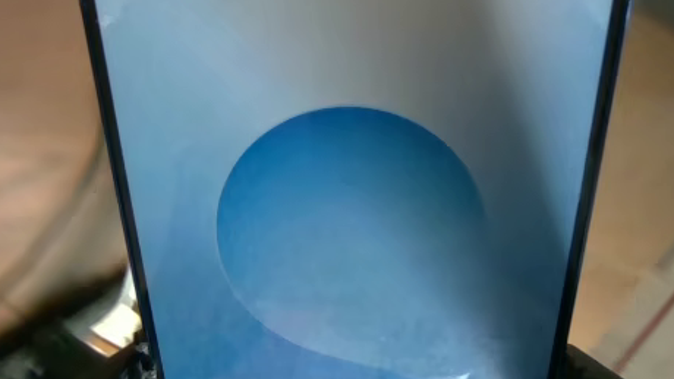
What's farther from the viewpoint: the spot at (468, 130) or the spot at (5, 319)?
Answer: the spot at (5, 319)
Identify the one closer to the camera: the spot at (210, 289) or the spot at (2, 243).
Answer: the spot at (210, 289)
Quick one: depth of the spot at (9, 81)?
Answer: approx. 0.294 metres
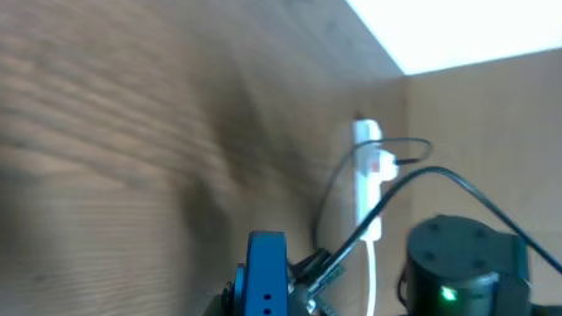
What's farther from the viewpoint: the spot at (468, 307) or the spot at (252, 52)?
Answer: the spot at (252, 52)
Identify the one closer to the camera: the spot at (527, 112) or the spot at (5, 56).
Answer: the spot at (5, 56)
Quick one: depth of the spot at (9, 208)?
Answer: approx. 0.208 metres
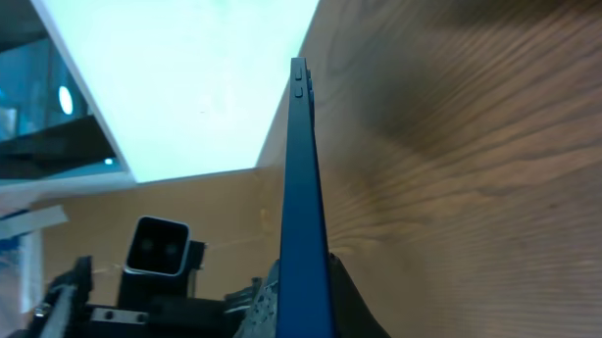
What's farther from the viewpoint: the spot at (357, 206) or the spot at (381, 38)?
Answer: the spot at (357, 206)
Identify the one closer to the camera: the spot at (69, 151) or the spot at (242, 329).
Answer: the spot at (242, 329)
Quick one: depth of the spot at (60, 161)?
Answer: approx. 0.752 metres
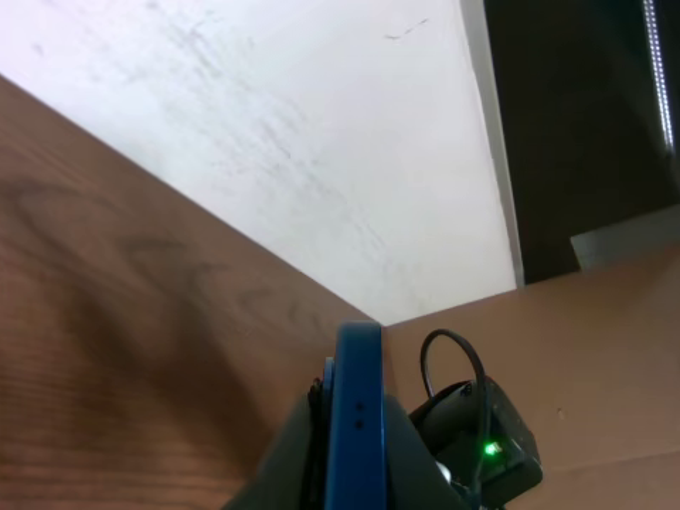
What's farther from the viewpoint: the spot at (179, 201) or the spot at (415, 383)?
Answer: the spot at (415, 383)
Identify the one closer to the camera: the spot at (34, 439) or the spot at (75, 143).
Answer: the spot at (34, 439)
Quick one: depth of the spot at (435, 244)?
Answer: approx. 0.819 metres
